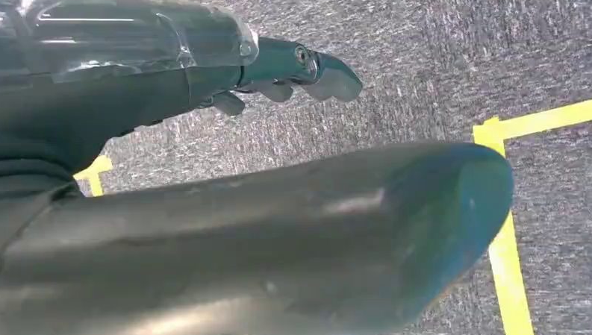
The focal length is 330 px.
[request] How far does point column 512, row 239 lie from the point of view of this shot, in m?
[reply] Roughly 0.412 meters.
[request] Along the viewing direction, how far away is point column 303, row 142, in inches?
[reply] Roughly 20.5 inches from the viewpoint.
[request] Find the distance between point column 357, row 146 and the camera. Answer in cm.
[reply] About 48.5 centimeters.
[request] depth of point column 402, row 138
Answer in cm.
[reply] That's 46.1 centimeters.
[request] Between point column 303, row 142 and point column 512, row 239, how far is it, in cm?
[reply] Straight line: 31.3 centimeters.
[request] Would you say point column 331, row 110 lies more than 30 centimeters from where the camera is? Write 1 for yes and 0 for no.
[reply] 1
